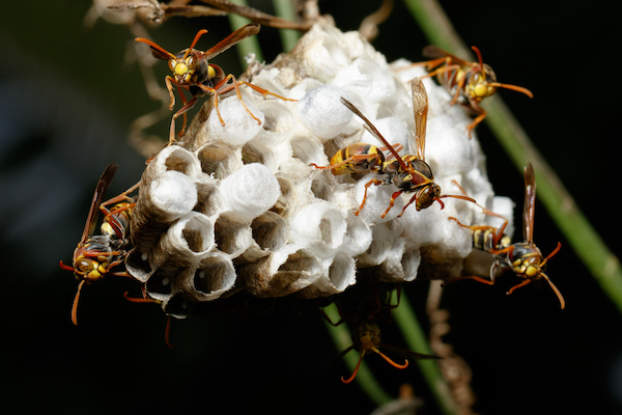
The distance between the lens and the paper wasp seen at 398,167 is 0.087 m.
